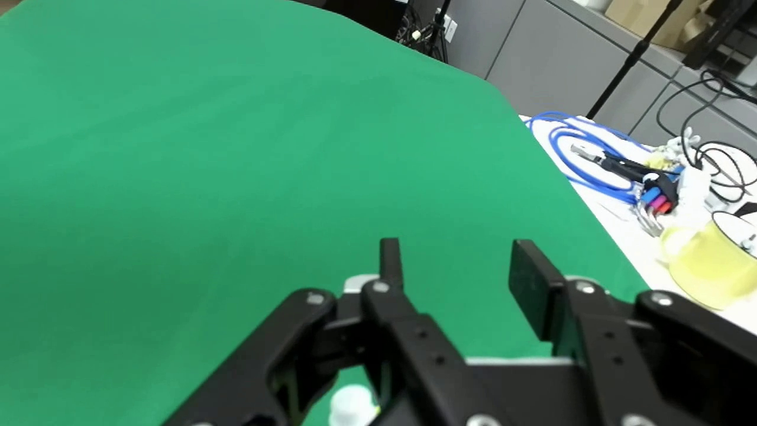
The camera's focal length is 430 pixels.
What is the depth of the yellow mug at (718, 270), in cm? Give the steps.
Actual size ≈ 9.7 cm
Edge pixels: (704, 226), (730, 303)
Apparent size = √((730 − 704)² + (303 − 226)²) = 81 px
Depth = focal length × actual size / apparent size = 430 × 9.7 / 81 = 51.5 cm
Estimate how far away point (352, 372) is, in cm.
28.7
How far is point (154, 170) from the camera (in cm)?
36.7
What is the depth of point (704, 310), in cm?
11.3
